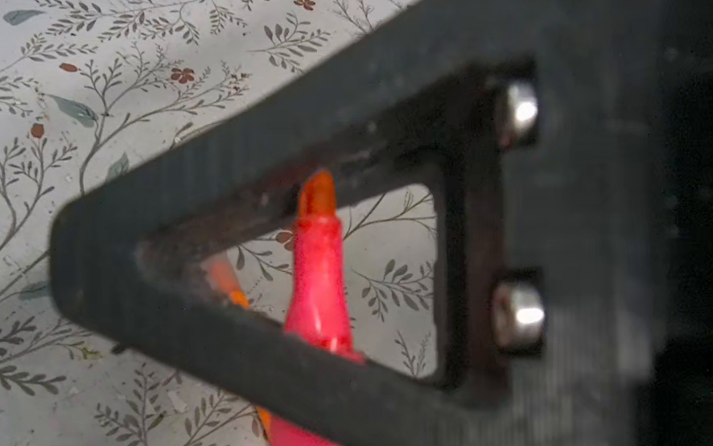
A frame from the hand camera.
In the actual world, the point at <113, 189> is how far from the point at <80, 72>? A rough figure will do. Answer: 0.28 meters
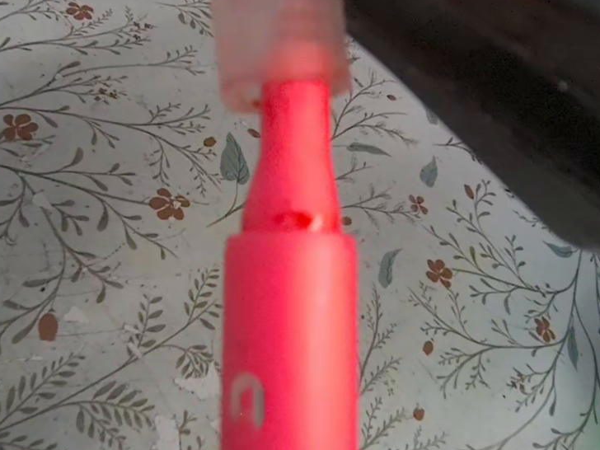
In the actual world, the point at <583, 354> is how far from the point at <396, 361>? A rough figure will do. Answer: 0.15 meters
